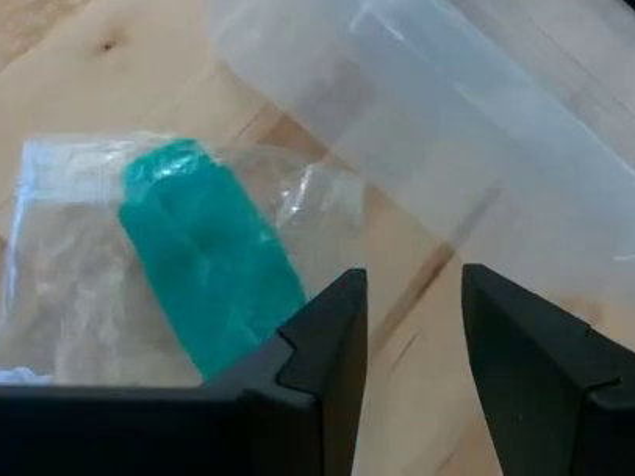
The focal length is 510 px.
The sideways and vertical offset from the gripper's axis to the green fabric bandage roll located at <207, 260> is 0.075 m left and 0.040 m down.
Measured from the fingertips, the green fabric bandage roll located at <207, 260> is 0.125 m away.
